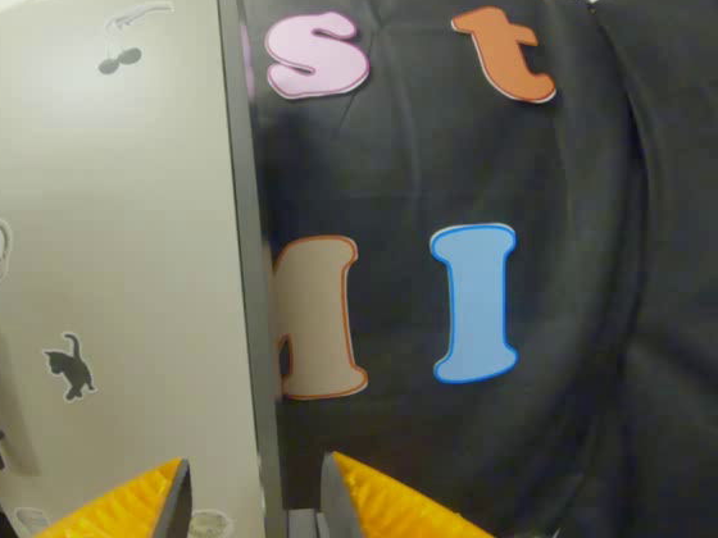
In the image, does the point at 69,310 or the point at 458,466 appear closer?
the point at 69,310

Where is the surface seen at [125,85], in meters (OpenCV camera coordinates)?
(-0.173, -0.172, 0.258)

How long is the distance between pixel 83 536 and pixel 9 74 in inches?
16.65

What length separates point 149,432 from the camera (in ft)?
0.870

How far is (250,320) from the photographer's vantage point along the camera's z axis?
0.275 m

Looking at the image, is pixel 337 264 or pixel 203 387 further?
pixel 337 264

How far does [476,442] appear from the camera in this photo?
2.228ft

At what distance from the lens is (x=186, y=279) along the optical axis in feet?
0.875

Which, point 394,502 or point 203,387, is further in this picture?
point 203,387

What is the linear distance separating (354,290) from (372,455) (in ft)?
1.104

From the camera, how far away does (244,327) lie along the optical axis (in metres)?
0.274

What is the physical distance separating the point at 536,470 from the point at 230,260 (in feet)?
2.596

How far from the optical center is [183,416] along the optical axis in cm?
26.8

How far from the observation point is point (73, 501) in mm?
257

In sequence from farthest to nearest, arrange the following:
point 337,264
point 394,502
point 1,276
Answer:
point 337,264 > point 1,276 > point 394,502

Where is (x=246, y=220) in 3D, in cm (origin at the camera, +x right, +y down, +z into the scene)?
(-7.6, -3.8, 27.3)

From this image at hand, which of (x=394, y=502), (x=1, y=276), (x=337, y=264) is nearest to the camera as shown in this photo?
(x=394, y=502)

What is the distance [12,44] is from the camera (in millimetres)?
238

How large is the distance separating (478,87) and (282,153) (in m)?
0.390

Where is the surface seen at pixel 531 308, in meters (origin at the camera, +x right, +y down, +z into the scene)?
(0.306, 0.071, 0.675)

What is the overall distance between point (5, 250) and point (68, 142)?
0.116m

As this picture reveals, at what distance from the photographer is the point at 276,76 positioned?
2.122ft

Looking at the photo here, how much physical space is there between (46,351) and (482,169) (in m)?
0.674
